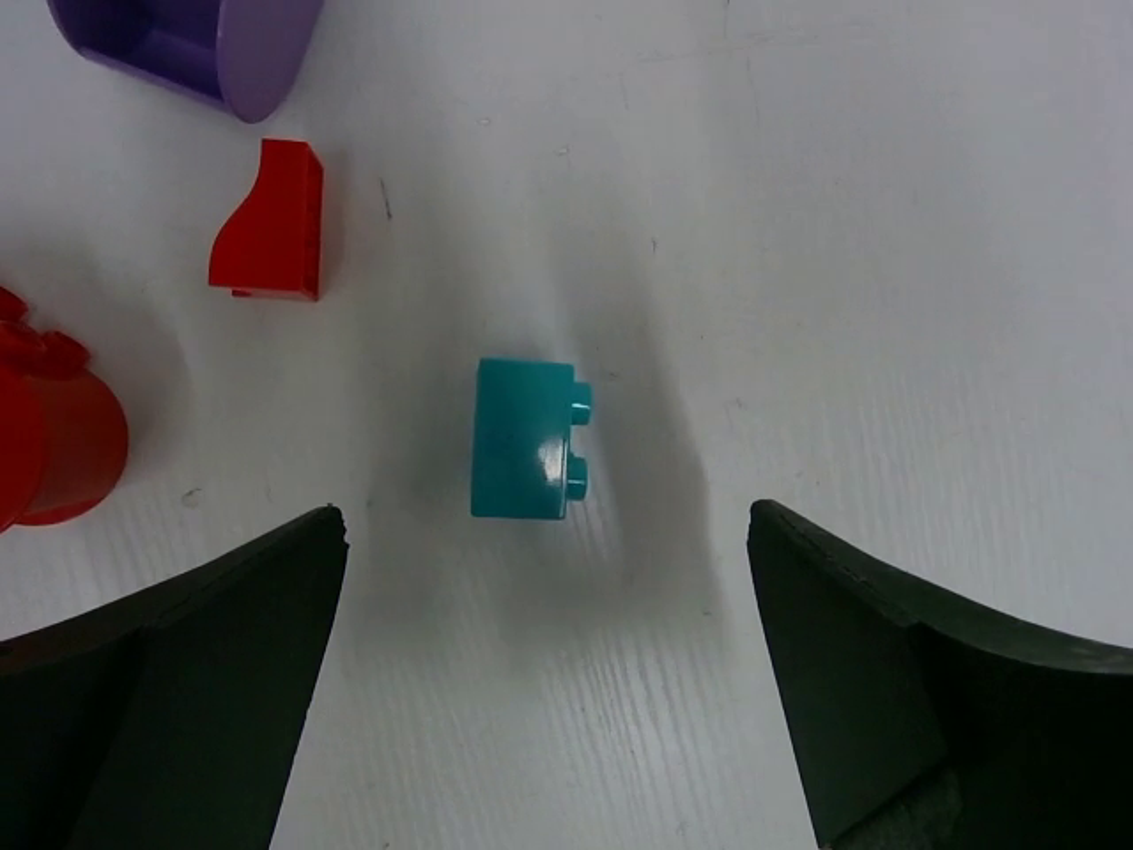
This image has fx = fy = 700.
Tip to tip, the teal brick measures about 3.2 cm.
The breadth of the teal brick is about 1.9 cm.
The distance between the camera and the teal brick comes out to 14.0 cm.
